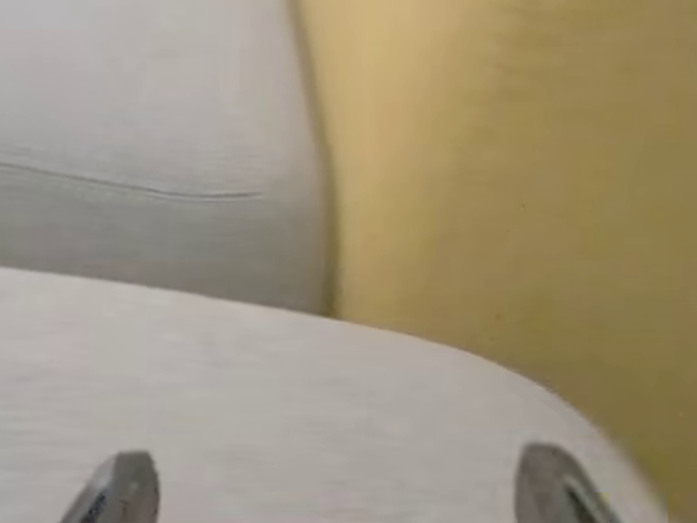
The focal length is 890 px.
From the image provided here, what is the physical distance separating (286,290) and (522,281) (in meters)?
0.134

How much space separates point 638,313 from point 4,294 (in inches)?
11.98

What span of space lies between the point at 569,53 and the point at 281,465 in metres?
0.221

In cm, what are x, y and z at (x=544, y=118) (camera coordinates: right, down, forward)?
(8.5, -6.1, 40.6)

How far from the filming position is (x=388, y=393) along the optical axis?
32.5cm

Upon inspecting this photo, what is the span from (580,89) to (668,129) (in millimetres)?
44

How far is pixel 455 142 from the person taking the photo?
1.415 feet

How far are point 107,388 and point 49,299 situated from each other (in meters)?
0.050

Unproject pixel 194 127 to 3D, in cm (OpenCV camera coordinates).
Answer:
(-8.8, -7.5, 52.4)

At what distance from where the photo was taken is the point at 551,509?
95mm

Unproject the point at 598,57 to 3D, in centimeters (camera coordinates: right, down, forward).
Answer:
(10.3, -8.3, 39.0)

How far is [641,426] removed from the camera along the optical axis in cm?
49.9

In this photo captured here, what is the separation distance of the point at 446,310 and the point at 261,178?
0.445 ft

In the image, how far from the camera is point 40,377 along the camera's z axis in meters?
0.277

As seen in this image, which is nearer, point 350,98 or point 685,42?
point 685,42

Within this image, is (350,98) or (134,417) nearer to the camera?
(134,417)

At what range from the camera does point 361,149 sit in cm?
51.0

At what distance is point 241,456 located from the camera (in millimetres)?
273

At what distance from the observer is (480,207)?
43.3 centimetres

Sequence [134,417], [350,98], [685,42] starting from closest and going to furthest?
[134,417] < [685,42] < [350,98]

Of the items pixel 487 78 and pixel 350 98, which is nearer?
pixel 487 78

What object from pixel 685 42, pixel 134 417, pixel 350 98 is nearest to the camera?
pixel 134 417

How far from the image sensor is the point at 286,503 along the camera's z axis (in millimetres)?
260
